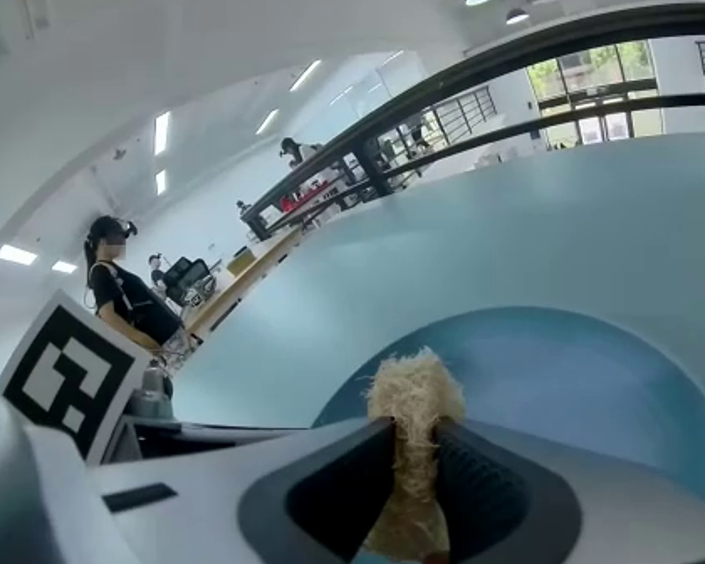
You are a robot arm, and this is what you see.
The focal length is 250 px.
I need to know which is nearer the camera, the plate @ 616,391 or the surface at 596,217. Reply in plain English.
The plate @ 616,391, it seems.
I need to know which is nearer the camera, the surface at 316,136 or the sponge @ 415,423. Reply in plain English.
The sponge @ 415,423, it seems.
I need to know which is nearer the camera, the surface at 202,247 or the surface at 328,73. Reply in plain English.
The surface at 328,73, it seems.
I need to know which is nearer the camera, the surface at 573,86 or the surface at 462,378. Reply in plain English.
The surface at 462,378, it seems.
Distance of the surface at 480,328 from the lens? Reply in plain English.
Looks like 167 millimetres.
